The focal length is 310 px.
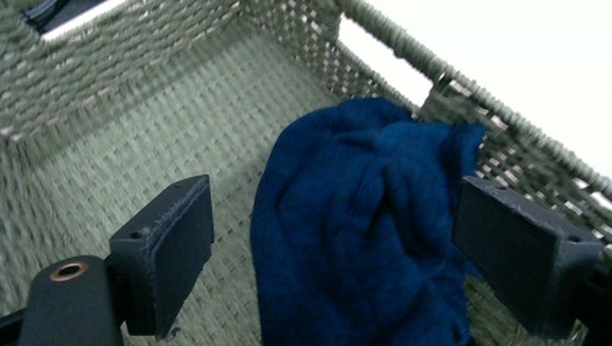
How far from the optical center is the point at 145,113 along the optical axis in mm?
295

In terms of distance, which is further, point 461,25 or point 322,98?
point 461,25

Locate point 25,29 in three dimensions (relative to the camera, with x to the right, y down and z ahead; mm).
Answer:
(-204, -105, 227)

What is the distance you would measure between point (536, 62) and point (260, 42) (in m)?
0.278

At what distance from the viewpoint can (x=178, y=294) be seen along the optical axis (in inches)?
2.94

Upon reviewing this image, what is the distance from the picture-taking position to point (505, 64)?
12.22 inches

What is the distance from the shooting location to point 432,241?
0.131 meters

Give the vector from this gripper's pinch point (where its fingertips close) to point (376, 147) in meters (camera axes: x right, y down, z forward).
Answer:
(0.021, -0.019, 0.025)

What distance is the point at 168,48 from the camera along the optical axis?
312mm

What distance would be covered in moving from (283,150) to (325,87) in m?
0.138

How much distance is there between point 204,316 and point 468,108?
0.725ft

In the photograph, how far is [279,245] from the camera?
13.9cm

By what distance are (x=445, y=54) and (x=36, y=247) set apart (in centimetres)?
38.4

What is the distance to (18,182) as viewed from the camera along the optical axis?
0.246 metres

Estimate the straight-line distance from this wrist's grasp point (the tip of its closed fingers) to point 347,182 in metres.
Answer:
0.021

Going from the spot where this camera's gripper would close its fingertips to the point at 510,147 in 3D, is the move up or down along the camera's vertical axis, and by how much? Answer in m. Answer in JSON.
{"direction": "up", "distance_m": 0.021}

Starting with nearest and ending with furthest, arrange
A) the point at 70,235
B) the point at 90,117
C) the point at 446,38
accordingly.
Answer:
1. the point at 70,235
2. the point at 90,117
3. the point at 446,38

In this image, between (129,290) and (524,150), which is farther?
(524,150)

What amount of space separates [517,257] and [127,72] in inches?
13.42

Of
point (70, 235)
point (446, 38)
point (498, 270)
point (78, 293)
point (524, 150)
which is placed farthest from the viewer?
point (446, 38)

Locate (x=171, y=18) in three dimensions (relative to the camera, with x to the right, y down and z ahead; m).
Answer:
(-0.127, -0.146, 0.292)

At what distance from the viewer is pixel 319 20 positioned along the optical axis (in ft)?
0.767

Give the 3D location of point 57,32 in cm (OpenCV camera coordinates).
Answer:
(-19.6, -11.1, 24.4)

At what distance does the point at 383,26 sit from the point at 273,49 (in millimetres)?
163

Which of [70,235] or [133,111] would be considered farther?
[133,111]

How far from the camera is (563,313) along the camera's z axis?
65mm

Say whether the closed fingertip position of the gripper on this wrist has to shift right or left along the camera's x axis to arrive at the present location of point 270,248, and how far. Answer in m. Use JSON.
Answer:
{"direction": "left", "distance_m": 0.025}
